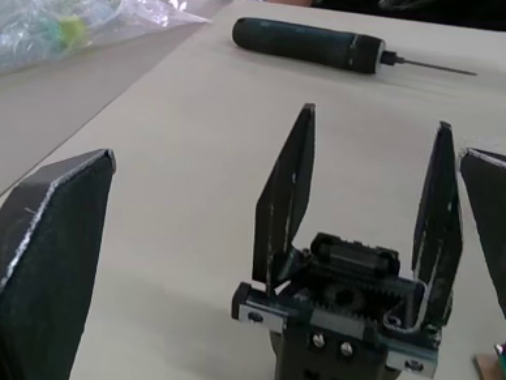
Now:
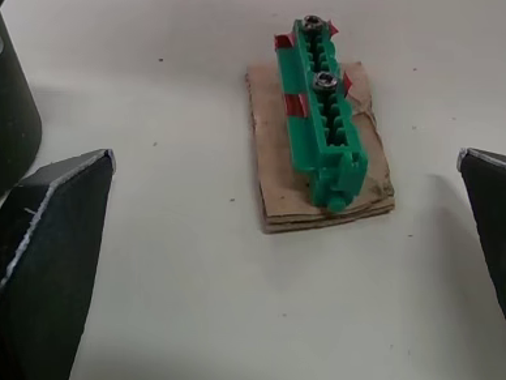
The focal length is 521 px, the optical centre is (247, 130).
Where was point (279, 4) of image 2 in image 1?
[477, 306]
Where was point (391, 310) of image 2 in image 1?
out of view
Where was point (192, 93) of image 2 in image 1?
[446, 367]
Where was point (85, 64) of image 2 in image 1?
hidden
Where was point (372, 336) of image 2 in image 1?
out of view
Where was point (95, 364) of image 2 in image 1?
out of view
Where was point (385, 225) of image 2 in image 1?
out of view
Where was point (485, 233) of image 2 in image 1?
on the gripper
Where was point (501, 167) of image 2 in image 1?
on the gripper
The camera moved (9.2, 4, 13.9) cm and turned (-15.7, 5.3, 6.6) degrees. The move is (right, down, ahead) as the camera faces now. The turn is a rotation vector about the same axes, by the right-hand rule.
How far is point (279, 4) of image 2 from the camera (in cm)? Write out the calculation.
Match in image 1: (477, 306)
Lens distortion: small
Without the rotation = (477, 306) rotated by (15.7, -5.3, -6.6) degrees = (422, 131)
Parallax in x = 422 - 279 = 143 px
Pixels from centre = 422 - 247 = 175 px
Depth = (focal length * move right - pixels from centre * move ahead) / parallax = (521 * 9.2 - 175 * 13.9) / 143 = (4793.2 - 2432.5) / 143 = 2360.7 / 143 = 16.5 cm
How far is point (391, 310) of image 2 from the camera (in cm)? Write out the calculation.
Match in image 1: out of view, so can't triangulate
Estimated depth ~ 9.0 cm
